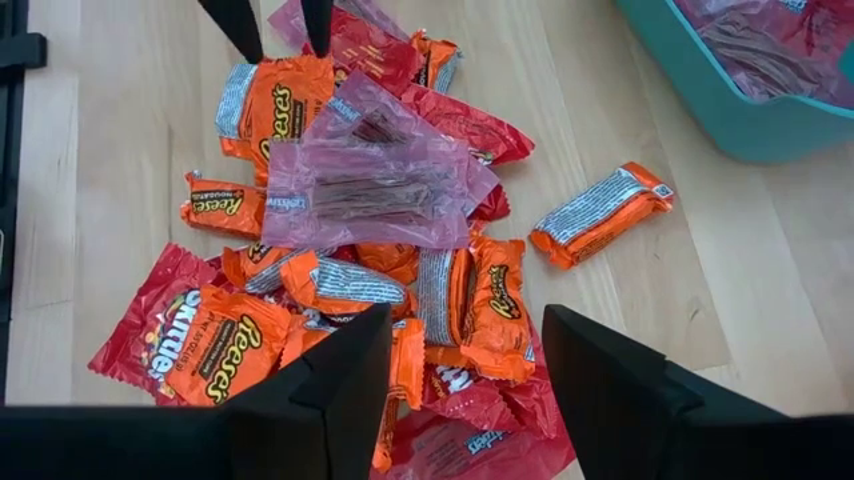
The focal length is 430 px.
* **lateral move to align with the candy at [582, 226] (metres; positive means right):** 0.070
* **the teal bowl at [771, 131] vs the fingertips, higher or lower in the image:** higher
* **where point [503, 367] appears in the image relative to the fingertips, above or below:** below
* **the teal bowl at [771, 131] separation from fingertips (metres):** 0.187
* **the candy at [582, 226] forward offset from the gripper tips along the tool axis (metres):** 0.121
